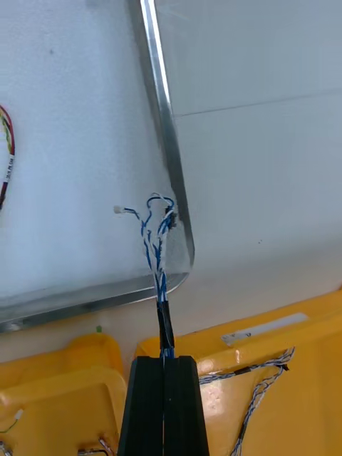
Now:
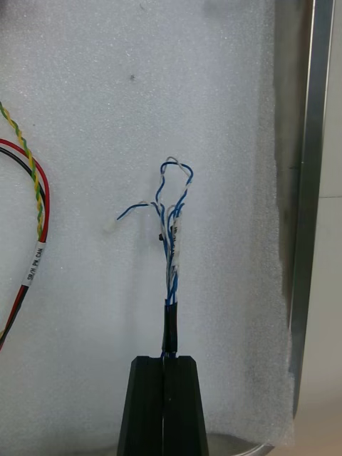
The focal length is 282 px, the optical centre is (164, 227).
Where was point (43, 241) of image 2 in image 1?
[13, 153]
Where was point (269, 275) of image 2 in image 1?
[158, 164]
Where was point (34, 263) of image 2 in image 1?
[9, 168]
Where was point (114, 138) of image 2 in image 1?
[45, 88]
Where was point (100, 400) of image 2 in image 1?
[64, 261]
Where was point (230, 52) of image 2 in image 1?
[108, 28]
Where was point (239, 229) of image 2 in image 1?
[136, 138]
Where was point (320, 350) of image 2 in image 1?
[218, 225]
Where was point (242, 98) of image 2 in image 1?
[121, 55]
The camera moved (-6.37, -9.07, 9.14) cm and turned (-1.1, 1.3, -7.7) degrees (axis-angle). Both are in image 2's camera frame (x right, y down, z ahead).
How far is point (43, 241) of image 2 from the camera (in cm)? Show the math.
In image 1: (13, 153)
Lens distortion: small
Without the rotation = (13, 153) rotated by (1.1, -1.3, 7.7) degrees = (16, 126)
Parallax in y = 126 - 241 = -115 px
Pixels from centre = 126 - 227 = -101 px
Depth = (focal length * move down - pixels from centre * move ahead) / parallax = (282 * (-9.07) - (-101) * 9.14) / (-115) = (-2557.74 - (-923.14)) / (-115) = -1634.6 / (-115) = 14.2 cm
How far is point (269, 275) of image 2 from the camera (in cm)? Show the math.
In image 1: (158, 164)
Lens distortion: small
Without the rotation = (158, 164) rotated by (1.1, -1.3, 7.7) degrees = (160, 158)
Parallax in y = 158 - 275 = -117 px
Pixels from centre = 158 - 227 = -69 px
Depth = (focal length * move down - pixels from centre * move ahead) / parallax = (282 * (-9.07) - (-69) * 9.14) / (-117) = (-2557.74 - (-630.66)) / (-117) = -1927.08 / (-117) = 16.5 cm
